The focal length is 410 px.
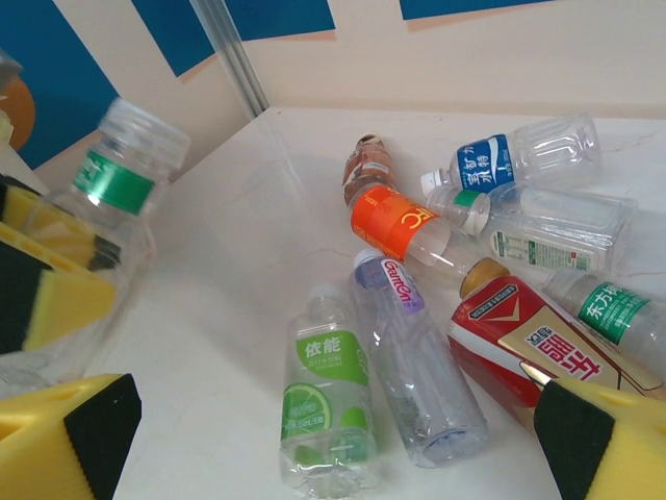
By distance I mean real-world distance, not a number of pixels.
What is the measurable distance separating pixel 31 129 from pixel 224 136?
0.333m

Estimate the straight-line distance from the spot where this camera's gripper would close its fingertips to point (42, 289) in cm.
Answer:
14.5

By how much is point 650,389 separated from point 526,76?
410 millimetres

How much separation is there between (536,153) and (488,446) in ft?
0.821

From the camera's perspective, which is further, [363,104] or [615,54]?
[363,104]

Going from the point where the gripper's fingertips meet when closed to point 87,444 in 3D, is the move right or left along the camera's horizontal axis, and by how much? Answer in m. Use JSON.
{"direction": "left", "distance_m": 0.048}

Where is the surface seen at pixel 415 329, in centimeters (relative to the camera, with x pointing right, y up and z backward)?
(5.9, -5.5, -28.3)

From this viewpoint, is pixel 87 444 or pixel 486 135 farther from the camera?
pixel 486 135

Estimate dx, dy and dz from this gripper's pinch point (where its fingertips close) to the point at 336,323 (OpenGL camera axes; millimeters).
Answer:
(3, -21, -211)

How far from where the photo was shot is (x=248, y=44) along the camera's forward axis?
0.770m

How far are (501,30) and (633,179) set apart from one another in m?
0.228

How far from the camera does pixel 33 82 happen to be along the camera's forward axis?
598mm

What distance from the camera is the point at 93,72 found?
0.648 metres

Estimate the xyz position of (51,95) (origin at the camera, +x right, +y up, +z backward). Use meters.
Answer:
(-0.426, 0.235, -0.617)

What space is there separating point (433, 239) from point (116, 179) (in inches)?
9.49

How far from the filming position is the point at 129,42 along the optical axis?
675 millimetres

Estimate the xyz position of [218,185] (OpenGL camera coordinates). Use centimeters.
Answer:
(-18.1, 10.3, -65.6)

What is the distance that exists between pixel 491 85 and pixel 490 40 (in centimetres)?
5.7

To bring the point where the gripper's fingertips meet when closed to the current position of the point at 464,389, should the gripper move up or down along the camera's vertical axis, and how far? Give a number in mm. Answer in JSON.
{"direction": "down", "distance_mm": 52}

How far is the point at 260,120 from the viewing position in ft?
2.637

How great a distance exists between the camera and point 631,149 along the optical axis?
406mm

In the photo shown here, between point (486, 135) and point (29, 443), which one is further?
point (486, 135)

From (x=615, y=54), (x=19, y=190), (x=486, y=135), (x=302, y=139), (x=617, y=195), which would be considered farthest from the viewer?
(x=302, y=139)

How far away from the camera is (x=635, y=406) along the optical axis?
75 mm

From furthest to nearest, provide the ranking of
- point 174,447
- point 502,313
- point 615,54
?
point 615,54
point 174,447
point 502,313

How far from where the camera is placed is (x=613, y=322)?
0.805ft

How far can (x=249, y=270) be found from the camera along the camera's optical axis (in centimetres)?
47.4
